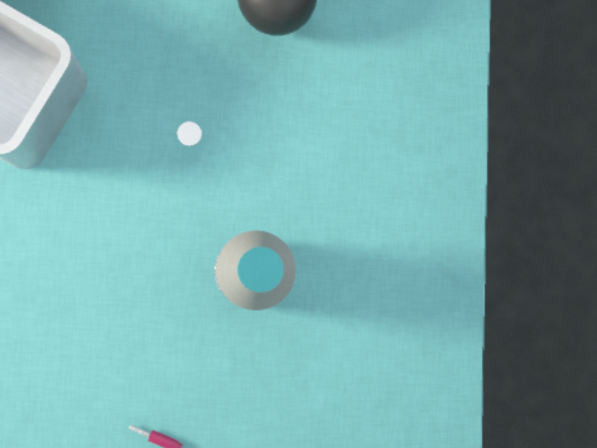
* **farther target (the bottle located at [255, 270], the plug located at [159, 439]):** The plug.
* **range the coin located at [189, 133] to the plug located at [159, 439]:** 26 centimetres.
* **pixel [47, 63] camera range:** 61 centimetres.
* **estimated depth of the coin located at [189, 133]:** 62 centimetres.
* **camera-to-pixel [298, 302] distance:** 62 centimetres.
